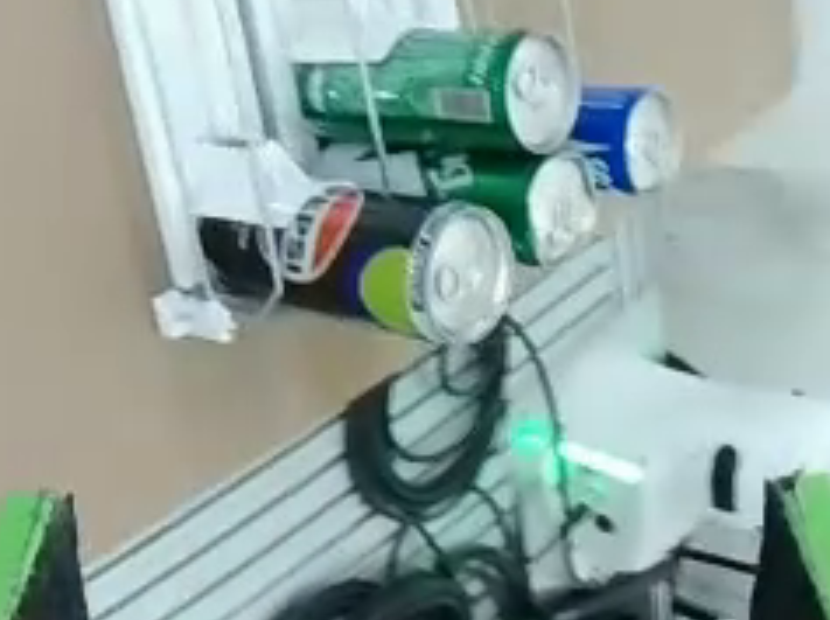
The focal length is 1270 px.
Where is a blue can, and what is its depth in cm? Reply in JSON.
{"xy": [625, 131], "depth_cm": 56.2}
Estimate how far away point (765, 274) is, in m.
2.001
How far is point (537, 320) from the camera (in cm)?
100.0
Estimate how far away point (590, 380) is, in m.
1.028
